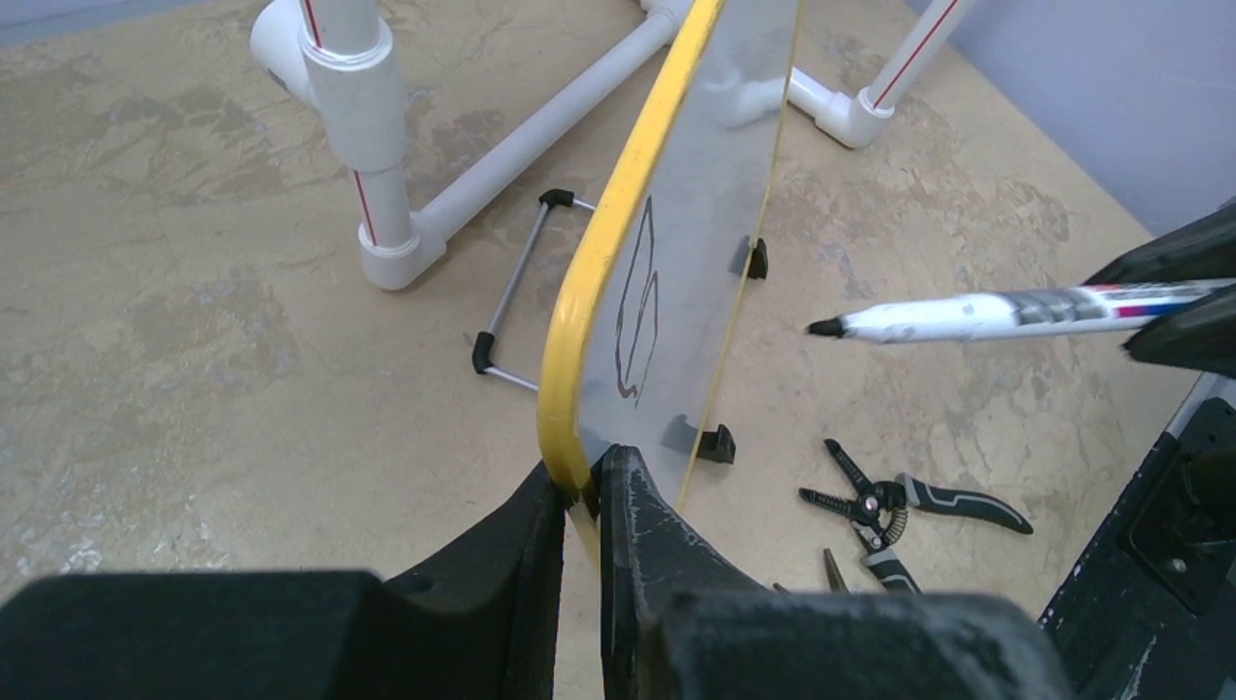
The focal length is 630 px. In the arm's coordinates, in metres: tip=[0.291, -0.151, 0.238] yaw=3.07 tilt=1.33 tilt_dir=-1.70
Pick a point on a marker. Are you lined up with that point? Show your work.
Marker: at (1105, 306)
Spot straight below the gripper: (593, 458)
Error right in the picture ≈ 0.099 m
Error up in the picture ≈ 0.021 m
Picture right, in the arm's axes = (cos(yaw), sin(yaw)) = (cos(3.07), sin(3.07)) = (-0.997, 0.072)
Picture up, in the arm's axes = (-sin(yaw), cos(yaw)) = (-0.072, -0.997)
Move = error right * picture right + error up * picture up = 0.099 * (-0.997, 0.072) + 0.021 * (-0.072, -0.997) = (-0.100, -0.014) m
Target = tip + move = (0.291, -0.151) + (-0.100, -0.014) = (0.191, -0.165) m
Distance to move = sqrt((-0.100)^2 + (-0.014)^2) = 0.101 m
Lined up (within 0.02 m)? 0.101 >= 0.02, so no
